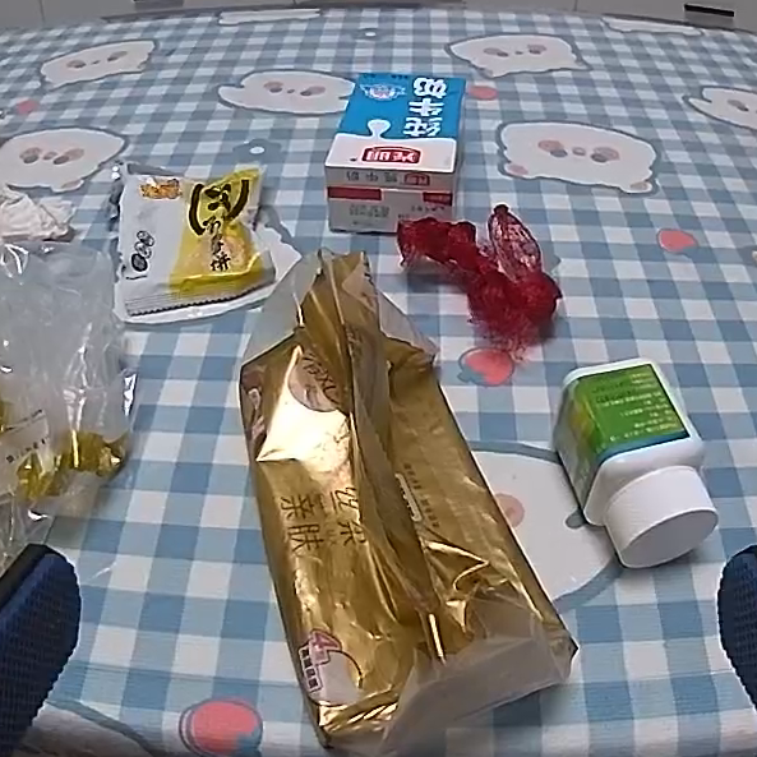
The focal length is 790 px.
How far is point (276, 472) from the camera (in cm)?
27.7
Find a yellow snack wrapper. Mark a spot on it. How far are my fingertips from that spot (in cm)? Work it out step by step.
Where the fingertips would meet: pixel (414, 554), depth ≈ 12.9 cm
Yellow snack wrapper: pixel (419, 614), depth ≈ 21.2 cm
Ahead = object depth − fingertip depth = 21.2 − 12.9 = 8.3 cm
Right of the fingertips ≈ 0.2 cm
Down from the fingertips ≈ 4.1 cm
Total distance = √(ahead² + right² + down²) = √(8.3² + 0.2² + 4.1²) = 9.3 cm
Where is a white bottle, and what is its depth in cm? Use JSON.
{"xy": [631, 453], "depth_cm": 25.4}
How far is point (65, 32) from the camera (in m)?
0.65
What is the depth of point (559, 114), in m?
0.51
